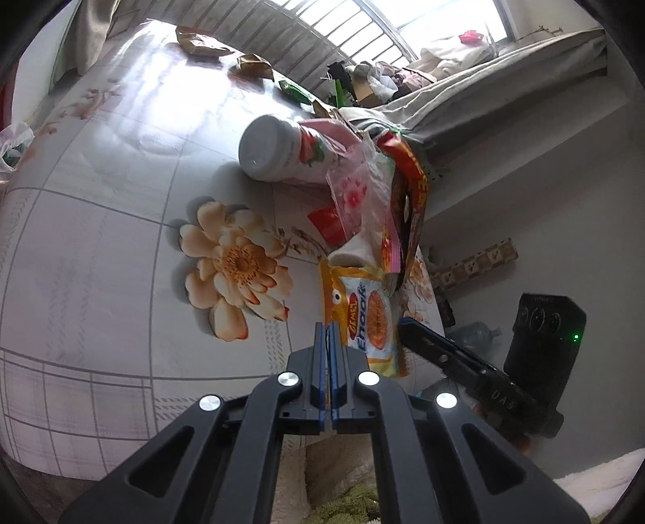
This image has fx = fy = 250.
<question>Pixel (119,348) from pixel (191,152), distance? Give it in inches.</question>
<answer>6.7 in</answer>
<question>Pixel (328,201) from pixel (199,202), distance? Give it in inches.</question>
<answer>6.9 in</answer>
<question>Pixel (113,305) from pixel (387,390), distance? Give it in inches.</question>
<answer>5.5 in</answer>
